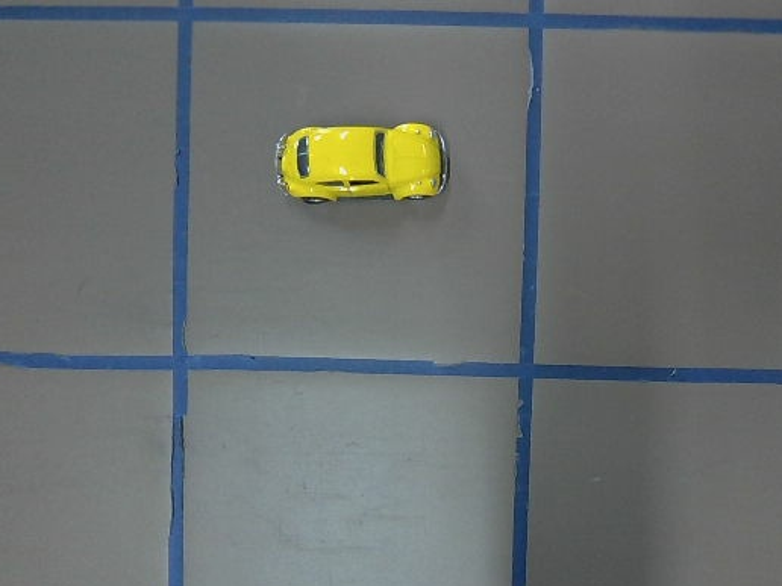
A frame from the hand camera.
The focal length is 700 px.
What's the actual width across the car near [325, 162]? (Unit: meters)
0.045 m

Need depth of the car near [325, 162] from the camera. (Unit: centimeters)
44.9 cm

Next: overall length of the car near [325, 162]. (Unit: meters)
0.116 m

